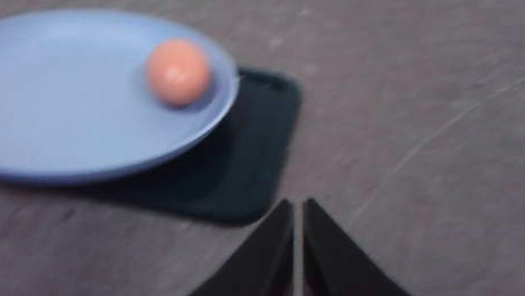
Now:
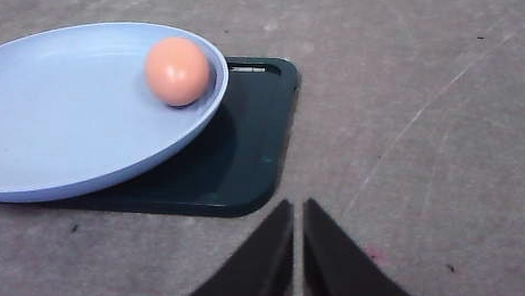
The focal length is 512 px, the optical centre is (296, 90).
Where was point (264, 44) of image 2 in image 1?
[268, 59]
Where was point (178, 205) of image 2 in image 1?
[176, 208]
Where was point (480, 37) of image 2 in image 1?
[476, 85]
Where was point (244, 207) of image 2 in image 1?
[237, 221]
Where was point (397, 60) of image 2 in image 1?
[396, 95]
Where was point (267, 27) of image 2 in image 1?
[272, 42]
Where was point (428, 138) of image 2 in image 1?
[421, 177]
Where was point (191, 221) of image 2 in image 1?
[186, 224]
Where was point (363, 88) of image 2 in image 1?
[362, 117]
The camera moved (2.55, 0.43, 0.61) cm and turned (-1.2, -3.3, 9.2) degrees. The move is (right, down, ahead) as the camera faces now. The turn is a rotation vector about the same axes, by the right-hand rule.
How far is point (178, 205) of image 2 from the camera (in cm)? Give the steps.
Same point in image 1: (176, 208)
Lens distortion: small
Without the rotation = (176, 208) rotated by (1.2, 3.3, -9.2) degrees = (226, 211)
Disparity in x = 226 − 178 = 48 px
Pixels from centre = 226 − 296 = -70 px
Depth = (focal length × move right − pixels from centre × move ahead) / disparity = (512 × 2.55 − (-70) × 0.61) / 48 = (1305.6 − (-42.7)) / 48 = 1348.3 / 48 = 28.1 cm
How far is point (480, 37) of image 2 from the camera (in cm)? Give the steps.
Same point in image 1: (476, 85)
Lens distortion: small
Without the rotation = (476, 85) rotated by (1.2, 3.3, -9.2) degrees = (506, 42)
Disparity in x = 506 − 480 = 26 px
Pixels from centre = 506 − 296 = 210 px
Depth = (focal length × move right − pixels from centre × move ahead) / disparity = (512 × 2.55 − 210 × 0.61) / 26 = (1305.6 − 128.1) / 26 = 1177.5 / 26 = 45.3 cm
